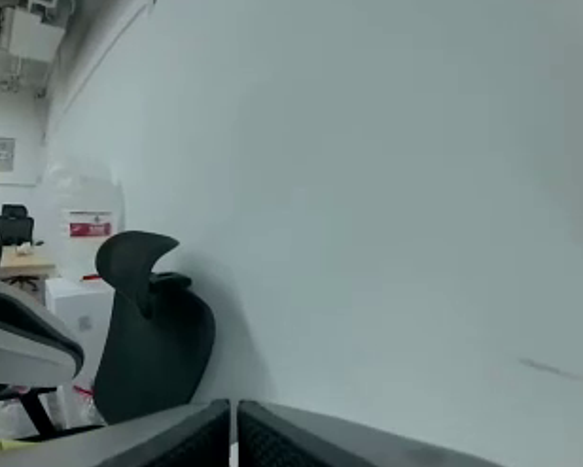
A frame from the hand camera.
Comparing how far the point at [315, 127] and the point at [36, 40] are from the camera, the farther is the point at [36, 40].
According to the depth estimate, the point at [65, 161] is 94.8 centimeters from the camera.
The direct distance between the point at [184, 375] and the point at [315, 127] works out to 54.1 centimeters.
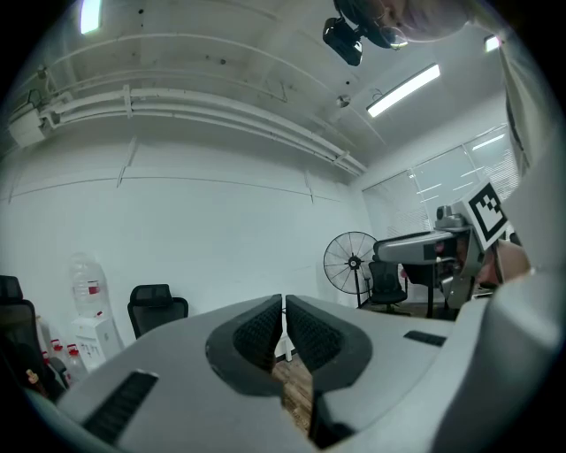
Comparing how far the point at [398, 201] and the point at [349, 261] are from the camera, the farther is the point at [398, 201].
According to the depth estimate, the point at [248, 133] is 185.1 centimeters from the camera.
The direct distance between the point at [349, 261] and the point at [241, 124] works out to 216.4 centimeters.
